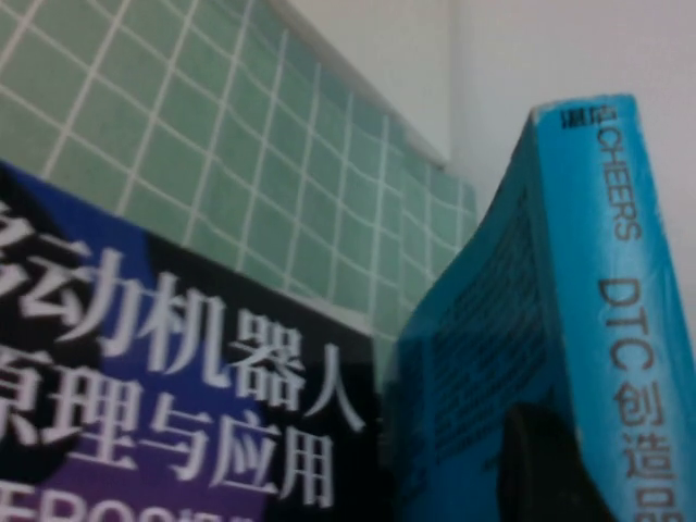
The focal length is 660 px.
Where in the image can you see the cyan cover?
(511, 294)

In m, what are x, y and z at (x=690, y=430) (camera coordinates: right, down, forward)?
(0.050, 0.023, 0.095)

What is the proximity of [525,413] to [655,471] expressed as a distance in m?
0.02

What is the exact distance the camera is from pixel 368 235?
1.689ft

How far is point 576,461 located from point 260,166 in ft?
1.22

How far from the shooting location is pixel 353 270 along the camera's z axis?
48.4 centimetres

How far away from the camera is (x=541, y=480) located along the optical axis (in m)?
0.09

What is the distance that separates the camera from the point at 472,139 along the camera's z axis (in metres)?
0.72

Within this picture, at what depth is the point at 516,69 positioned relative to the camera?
0.72 m

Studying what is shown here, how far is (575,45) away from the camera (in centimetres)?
68.3

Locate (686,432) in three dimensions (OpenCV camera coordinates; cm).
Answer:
(5.0, 2.4, 9.5)

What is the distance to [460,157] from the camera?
2.359 ft

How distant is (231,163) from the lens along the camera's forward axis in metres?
0.42
